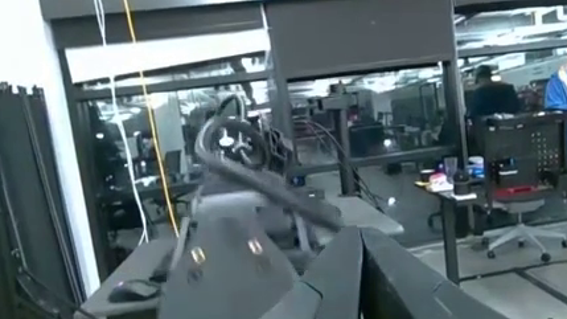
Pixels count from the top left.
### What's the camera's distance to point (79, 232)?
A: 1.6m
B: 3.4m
B

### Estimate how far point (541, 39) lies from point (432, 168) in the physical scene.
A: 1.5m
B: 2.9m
A

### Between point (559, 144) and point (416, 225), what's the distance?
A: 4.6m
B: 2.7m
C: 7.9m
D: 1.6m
D

